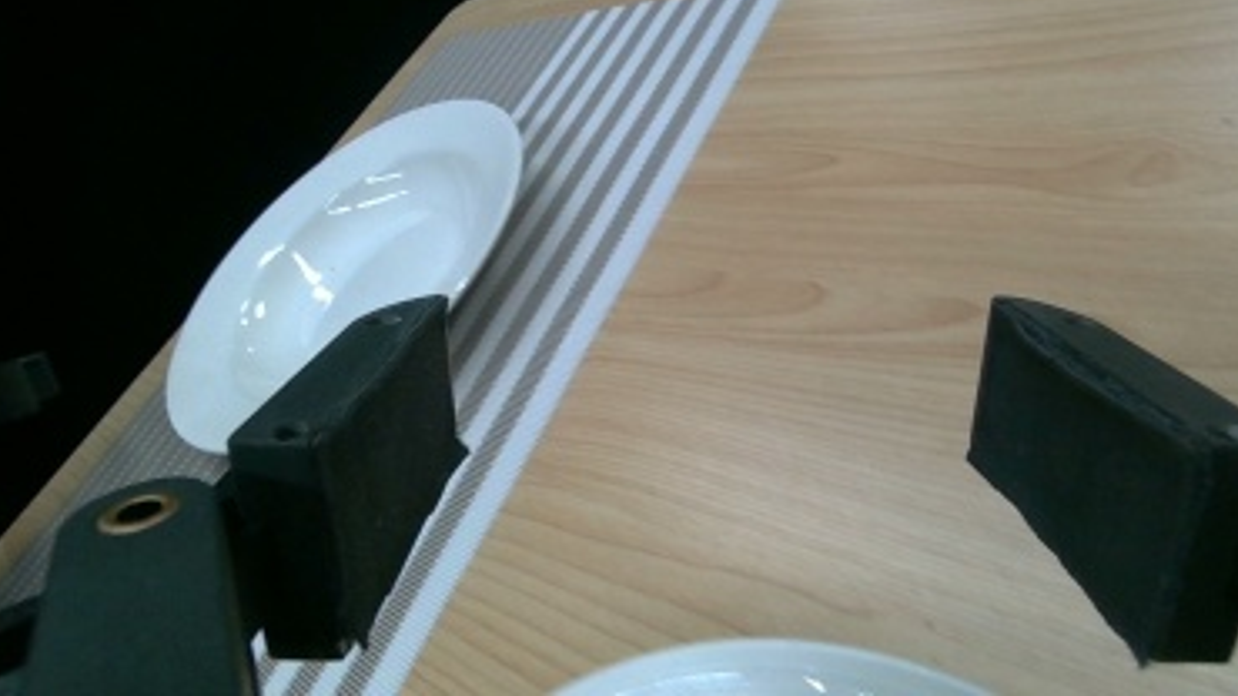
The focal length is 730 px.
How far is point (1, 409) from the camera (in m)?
0.296
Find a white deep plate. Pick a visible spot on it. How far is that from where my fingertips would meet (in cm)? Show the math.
Where the fingertips would meet: at (711, 350), depth ≈ 11.2 cm
White deep plate: at (349, 259), depth ≈ 40.4 cm
Forward = object depth − fingertip depth = 40.4 − 11.2 = 29.2 cm
Right of the fingertips ≈ -17.8 cm
Down from the fingertips ≈ -2.9 cm
Straight-line distance = √(forward² + right² + down²) = √(29.2² + (-17.8)² + (-2.9)²) = 34.3 cm
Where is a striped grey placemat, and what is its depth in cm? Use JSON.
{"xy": [617, 179], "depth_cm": 34.0}
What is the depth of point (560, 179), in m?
0.364
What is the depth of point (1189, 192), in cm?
20.6
